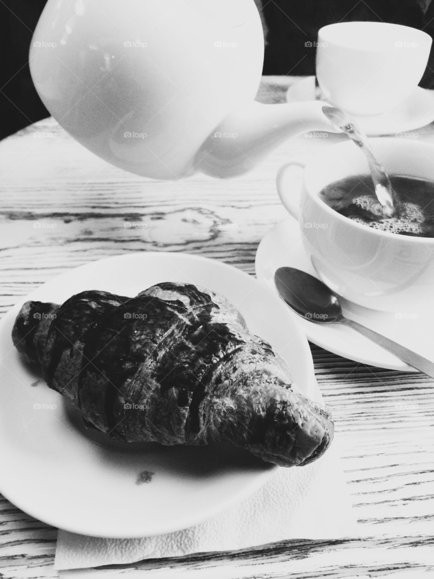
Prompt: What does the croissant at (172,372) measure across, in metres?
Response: My estimate is 0.070 m.

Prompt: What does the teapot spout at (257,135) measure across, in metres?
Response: My estimate is 0.032 m.

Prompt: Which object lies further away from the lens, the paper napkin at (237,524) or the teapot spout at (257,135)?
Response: The teapot spout is farther.

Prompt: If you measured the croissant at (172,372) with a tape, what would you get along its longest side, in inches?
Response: Best guess, 5.8 in.

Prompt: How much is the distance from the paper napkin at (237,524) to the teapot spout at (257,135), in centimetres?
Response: It's about 23.7 cm.

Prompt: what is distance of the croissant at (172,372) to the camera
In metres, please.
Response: Roughly 0.325 m from the viewpoint.

